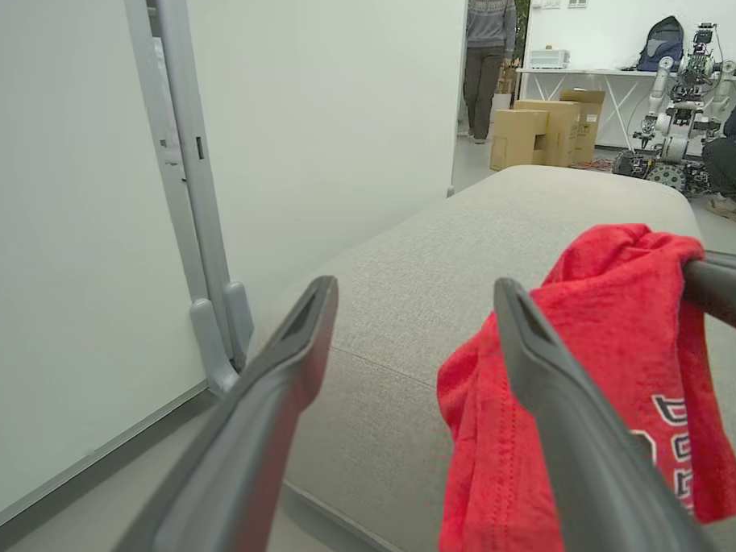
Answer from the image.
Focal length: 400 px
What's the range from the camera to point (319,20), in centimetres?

73.5 centimetres

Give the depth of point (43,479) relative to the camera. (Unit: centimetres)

55.9 centimetres

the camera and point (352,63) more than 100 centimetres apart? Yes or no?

no

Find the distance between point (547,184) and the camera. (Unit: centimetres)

92.6 centimetres

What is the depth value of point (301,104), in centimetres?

76.2 centimetres

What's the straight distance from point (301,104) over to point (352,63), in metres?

0.178 metres

